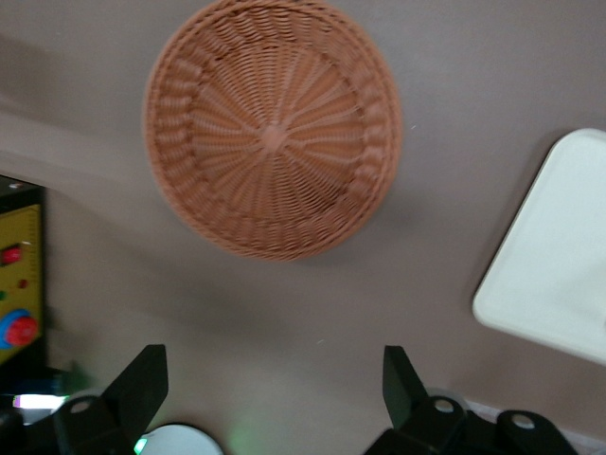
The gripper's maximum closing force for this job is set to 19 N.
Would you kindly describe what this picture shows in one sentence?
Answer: A robot gripper's two open black fingers are seen above a grey surface with a round woven basket, a white rounded-corner object on the right and part of a yellow and black box with red and blue controls on the left.
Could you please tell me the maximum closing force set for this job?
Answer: The maximum closing force is set to 19 N.
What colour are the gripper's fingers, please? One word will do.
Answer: Black
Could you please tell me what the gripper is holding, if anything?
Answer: Nothing, it's empty.
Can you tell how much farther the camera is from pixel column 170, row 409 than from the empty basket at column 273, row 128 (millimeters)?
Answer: 180
